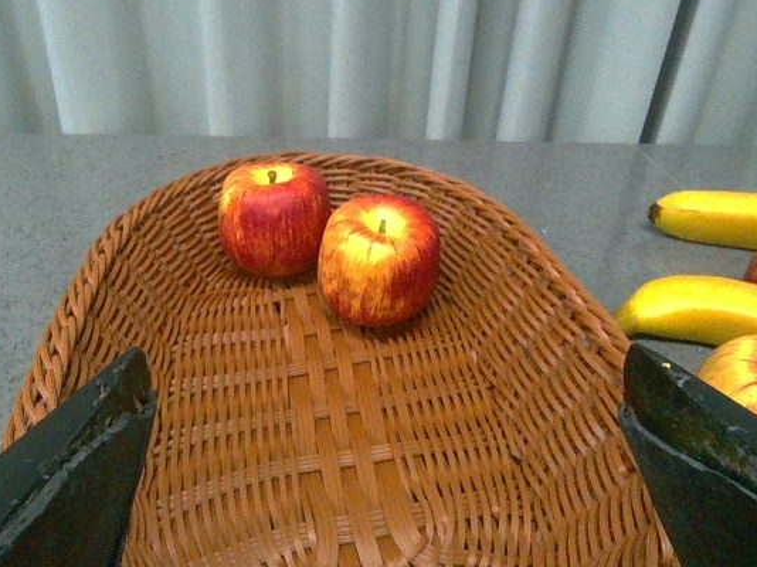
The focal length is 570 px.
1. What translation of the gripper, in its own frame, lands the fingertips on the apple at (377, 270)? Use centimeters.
1.8 to the right / 8.8 down / 16.0 forward
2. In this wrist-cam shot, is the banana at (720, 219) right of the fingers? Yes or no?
Yes
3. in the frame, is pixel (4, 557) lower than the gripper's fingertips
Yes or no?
Yes
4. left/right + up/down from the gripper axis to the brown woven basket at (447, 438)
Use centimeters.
4.7 to the right / 13.9 down
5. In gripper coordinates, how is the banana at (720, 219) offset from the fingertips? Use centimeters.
28.7 to the right / 12.9 down / 29.0 forward
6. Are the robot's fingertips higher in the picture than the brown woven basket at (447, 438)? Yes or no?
Yes
